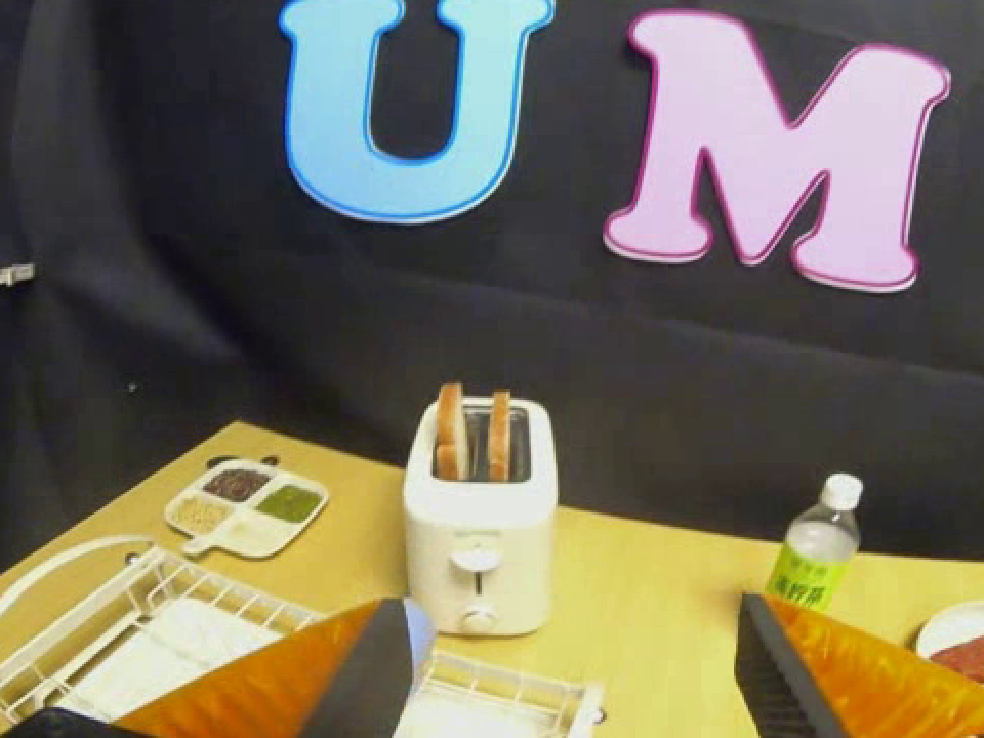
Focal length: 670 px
20 cm of clearance, enough for the white toaster? Format: JSON
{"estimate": true}
Give me the depth of the white toaster. Report lengths in centimetres. Format: JSON
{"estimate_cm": 46.3}
